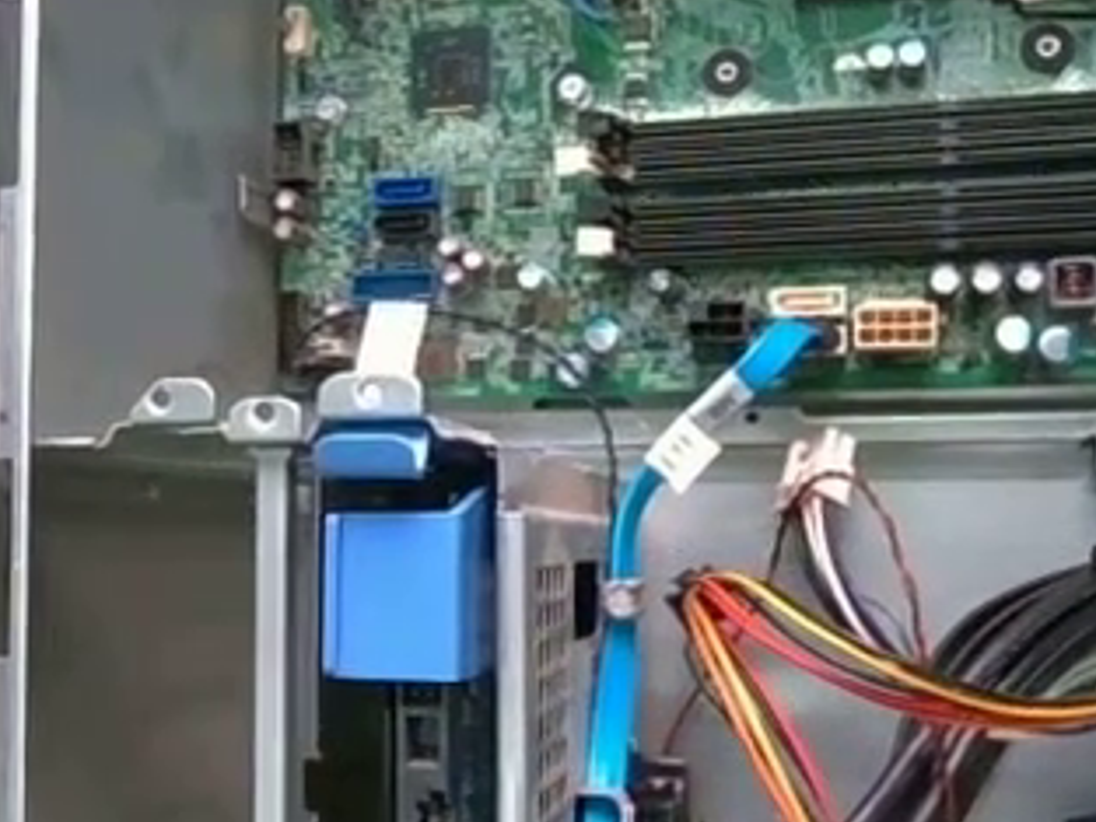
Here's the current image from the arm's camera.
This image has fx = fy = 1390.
How wide do my fingers need to spread to hold the blue plastic latch seen at <407, 571>? Tell me briefly.
=> Just about 27 millimeters.
